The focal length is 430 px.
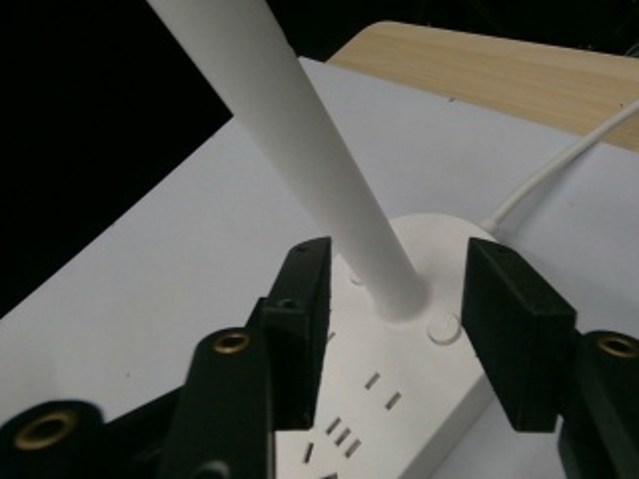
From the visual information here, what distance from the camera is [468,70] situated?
34.9 cm

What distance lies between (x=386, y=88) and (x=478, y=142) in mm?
110

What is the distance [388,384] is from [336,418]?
0.085ft

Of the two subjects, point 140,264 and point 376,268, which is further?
point 140,264

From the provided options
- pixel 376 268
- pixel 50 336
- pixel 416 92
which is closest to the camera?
pixel 376 268

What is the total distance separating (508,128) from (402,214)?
0.286 ft

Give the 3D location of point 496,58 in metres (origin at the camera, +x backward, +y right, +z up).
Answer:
(-0.342, 0.144, 0.147)

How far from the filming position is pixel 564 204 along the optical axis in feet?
0.715

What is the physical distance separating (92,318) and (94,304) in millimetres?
14

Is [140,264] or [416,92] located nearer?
[416,92]

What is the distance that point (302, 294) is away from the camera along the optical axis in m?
0.078

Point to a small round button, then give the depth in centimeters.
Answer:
(442, 328), 17.7 centimeters

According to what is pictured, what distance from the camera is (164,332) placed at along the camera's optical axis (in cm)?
30.3

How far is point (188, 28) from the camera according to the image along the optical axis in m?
0.097

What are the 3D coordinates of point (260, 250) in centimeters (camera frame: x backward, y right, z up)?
(-30.7, -4.0, -0.8)

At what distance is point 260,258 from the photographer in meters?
0.302

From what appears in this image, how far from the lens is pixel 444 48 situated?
1.248 feet

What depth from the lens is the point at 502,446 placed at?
17.0cm
